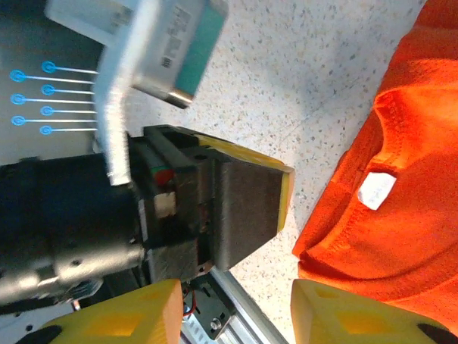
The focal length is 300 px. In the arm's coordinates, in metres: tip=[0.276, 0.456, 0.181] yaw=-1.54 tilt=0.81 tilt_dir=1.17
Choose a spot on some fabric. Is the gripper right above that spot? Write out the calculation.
Fabric: pixel (403, 254)
Spot straight below the gripper: (385, 210)
Error right in the picture ≈ 0.012 m
Error up in the picture ≈ -0.027 m
Picture right, in the arm's axes = (cos(yaw), sin(yaw)) = (cos(-1.54), sin(-1.54)) = (0.031, -1.000)
Picture up, in the arm's axes = (-sin(yaw), cos(yaw)) = (1.000, 0.031)
Move = error right × picture right + error up × picture up = 0.012 × (0.031, -1.000) + (-0.027) × (1.000, 0.031) = (-0.027, -0.013) m
Target = tip + move = (0.276, 0.456) + (-0.027, -0.013) = (0.249, 0.443) m
Distance to move = √((-0.027)² + (-0.013)²) = 0.030 m
Lined up (within 0.02 m)? 0.030 ≥ 0.02, so no
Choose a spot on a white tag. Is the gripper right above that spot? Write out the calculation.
White tag: pixel (376, 188)
Spot straight below the gripper: (385, 210)
Error right in the picture ≈ -0.007 m
Error up in the picture ≈ 0.014 m
Picture right, in the arm's axes = (cos(yaw), sin(yaw)) = (cos(-1.54), sin(-1.54)) = (0.031, -1.000)
Picture up, in the arm's axes = (-sin(yaw), cos(yaw)) = (1.000, 0.031)
Move = error right × picture right + error up × picture up = -0.007 × (0.031, -1.000) + 0.014 × (1.000, 0.031) = (0.014, 0.007) m
Target = tip + move = (0.276, 0.456) + (0.014, 0.007) = (0.290, 0.463) m
Distance to move = √(0.014² + 0.007²) = 0.016 m
Lined up (within 0.02 m)? 0.016 < 0.02, so yes
